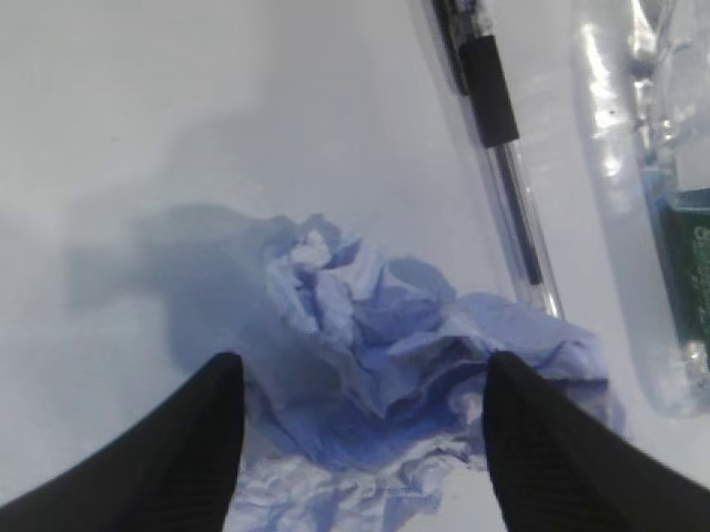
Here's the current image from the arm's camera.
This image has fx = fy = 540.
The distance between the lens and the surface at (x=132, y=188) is 13 centimeters.
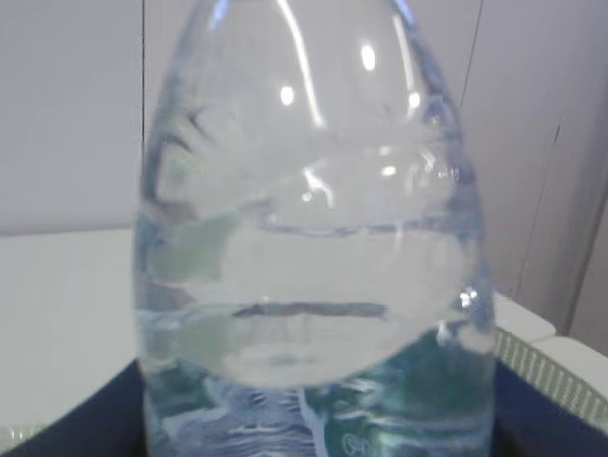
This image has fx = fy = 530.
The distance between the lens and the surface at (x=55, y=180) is 96 centimeters.
